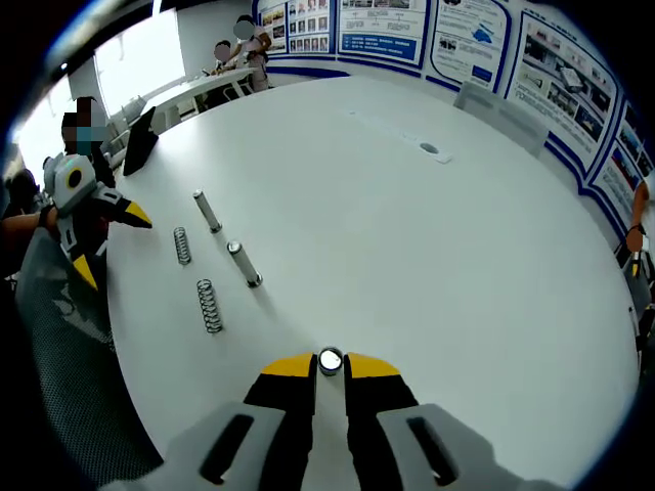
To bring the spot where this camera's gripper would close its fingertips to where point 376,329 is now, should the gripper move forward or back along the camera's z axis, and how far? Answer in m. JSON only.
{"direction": "forward", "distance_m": 0.048}

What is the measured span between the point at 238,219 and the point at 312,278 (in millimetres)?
121

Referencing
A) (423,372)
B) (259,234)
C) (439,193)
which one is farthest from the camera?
(439,193)

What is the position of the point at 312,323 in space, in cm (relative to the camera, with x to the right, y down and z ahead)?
(-1.5, 6.0, 17.6)

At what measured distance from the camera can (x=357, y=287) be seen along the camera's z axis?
0.20 metres

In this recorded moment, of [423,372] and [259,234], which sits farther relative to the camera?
[259,234]

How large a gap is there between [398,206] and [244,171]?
0.23 metres

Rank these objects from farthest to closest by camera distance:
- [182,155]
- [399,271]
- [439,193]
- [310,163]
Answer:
[182,155] → [310,163] → [439,193] → [399,271]

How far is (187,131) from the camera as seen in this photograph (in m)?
0.45

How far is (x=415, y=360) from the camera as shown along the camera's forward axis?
6.20 inches

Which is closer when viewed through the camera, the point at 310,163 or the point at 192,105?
the point at 310,163

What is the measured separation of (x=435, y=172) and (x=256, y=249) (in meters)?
0.30

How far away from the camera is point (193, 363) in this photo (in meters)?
0.15

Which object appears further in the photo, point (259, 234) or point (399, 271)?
point (259, 234)

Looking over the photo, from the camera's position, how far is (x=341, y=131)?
1.249ft

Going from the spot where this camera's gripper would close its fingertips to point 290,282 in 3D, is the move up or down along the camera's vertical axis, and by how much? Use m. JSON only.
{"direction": "up", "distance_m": 0.034}

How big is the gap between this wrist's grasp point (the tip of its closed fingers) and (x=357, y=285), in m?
0.08

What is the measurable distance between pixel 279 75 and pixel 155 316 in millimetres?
4240

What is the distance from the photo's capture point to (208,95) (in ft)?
5.40

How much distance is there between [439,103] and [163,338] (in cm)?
101.6

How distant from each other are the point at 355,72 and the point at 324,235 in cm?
274.2

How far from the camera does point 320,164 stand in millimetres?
308

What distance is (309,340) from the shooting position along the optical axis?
0.553 ft

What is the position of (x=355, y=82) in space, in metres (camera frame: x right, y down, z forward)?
(0.107, -0.736, 0.716)

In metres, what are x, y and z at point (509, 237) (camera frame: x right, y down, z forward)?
(0.263, -0.022, 0.238)

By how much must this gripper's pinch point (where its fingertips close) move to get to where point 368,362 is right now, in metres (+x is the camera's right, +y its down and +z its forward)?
(0.014, -0.011, -0.035)

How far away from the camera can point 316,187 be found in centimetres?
27.6
